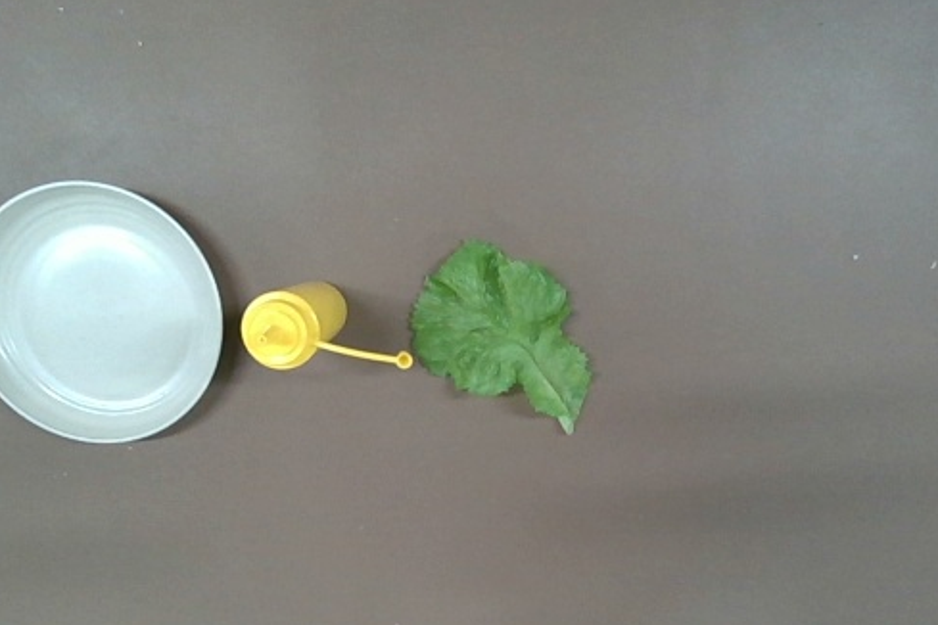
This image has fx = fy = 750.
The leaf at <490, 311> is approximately 14.2cm in width.
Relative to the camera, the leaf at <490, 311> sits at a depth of 57.7cm.
